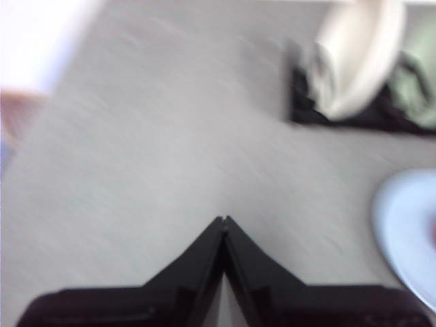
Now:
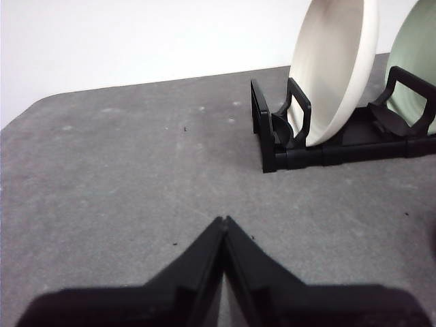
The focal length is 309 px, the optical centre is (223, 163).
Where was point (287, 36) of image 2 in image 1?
out of view
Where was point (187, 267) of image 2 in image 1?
on the gripper
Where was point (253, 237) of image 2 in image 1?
[266, 173]
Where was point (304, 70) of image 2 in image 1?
[337, 41]
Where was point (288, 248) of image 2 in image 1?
[285, 185]
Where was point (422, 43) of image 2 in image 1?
out of view
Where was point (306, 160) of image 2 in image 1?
[315, 122]
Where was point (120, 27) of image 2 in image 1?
out of view
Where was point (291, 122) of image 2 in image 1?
[314, 84]
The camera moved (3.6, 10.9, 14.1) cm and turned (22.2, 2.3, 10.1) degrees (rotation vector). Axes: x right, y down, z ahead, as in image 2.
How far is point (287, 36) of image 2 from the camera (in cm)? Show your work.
In image 1: out of view, so can't triangulate
Estimated depth ~ 69.0 cm
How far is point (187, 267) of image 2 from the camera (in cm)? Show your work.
In image 1: it moves with the camera, so can't triangulate
Estimated depth ~ 8.7 cm
